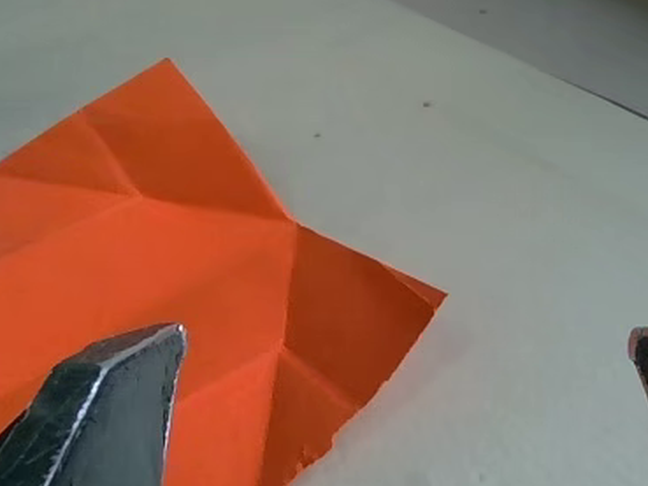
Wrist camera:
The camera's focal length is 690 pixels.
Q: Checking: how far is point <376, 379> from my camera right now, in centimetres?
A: 18.2
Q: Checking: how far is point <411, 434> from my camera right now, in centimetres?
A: 17.1
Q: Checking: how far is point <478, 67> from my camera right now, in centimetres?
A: 30.3
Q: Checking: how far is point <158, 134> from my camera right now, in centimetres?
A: 24.4
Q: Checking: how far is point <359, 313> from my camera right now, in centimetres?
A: 19.6
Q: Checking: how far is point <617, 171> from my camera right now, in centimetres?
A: 24.7
